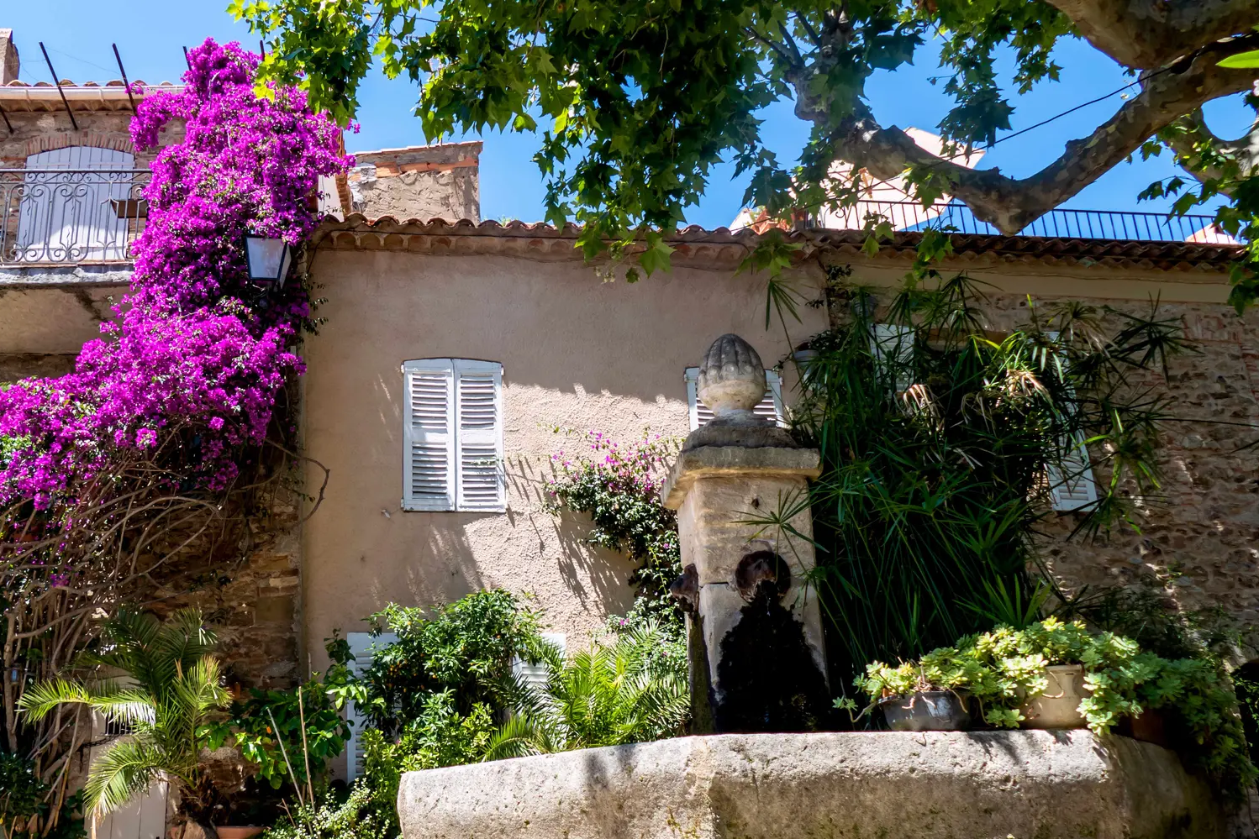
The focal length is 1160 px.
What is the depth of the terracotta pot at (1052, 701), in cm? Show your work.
Endpoints: (1054, 665), (1054, 728)
Actual span ≈ 21.4 cm
Span in pixels = 728 − 665 = 63 px
Depth = focal length × actual span ÷ span in pixels = 1160 × 21.4 ÷ 63 = 394.0 cm
